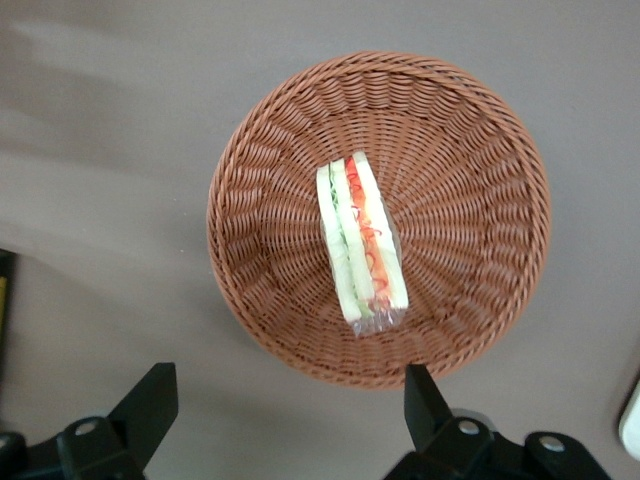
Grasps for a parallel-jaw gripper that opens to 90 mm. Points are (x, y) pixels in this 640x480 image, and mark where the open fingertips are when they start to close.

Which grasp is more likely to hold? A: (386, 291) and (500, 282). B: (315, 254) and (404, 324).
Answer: B

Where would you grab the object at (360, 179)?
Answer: [[319, 277], [410, 241]]

